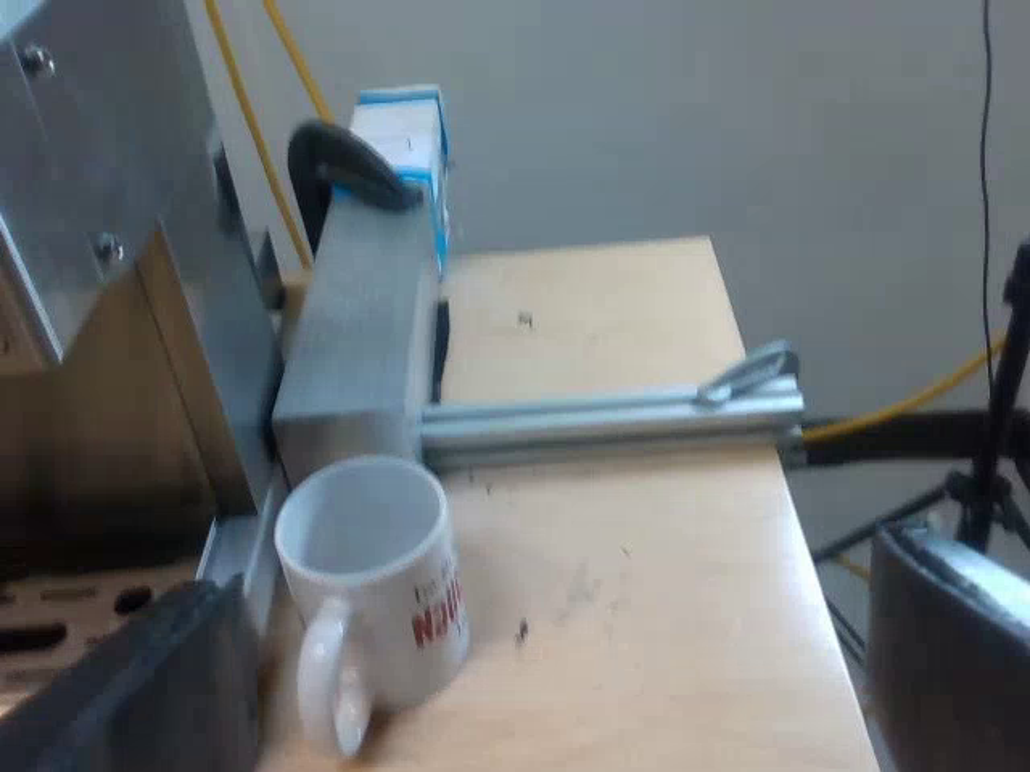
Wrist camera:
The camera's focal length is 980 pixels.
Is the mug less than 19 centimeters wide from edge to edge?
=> yep
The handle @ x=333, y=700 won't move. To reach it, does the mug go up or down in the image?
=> down
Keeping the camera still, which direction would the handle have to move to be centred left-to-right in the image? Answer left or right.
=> right
